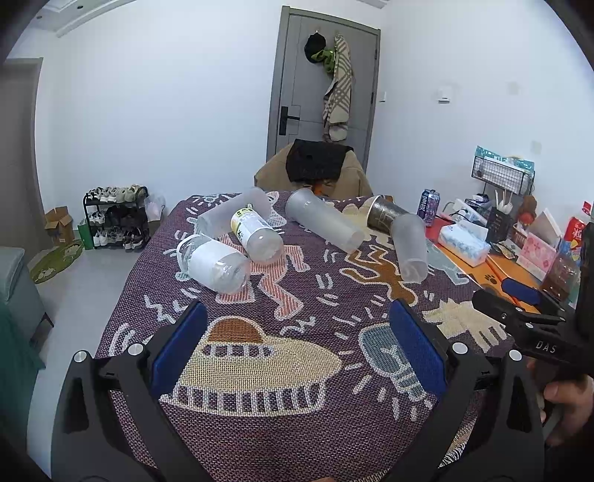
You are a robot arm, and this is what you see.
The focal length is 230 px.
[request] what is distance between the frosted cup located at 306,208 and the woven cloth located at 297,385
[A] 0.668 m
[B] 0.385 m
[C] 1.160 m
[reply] B
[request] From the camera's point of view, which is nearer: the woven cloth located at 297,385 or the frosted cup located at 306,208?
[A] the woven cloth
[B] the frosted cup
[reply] A
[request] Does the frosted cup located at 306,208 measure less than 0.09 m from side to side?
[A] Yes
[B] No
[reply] A
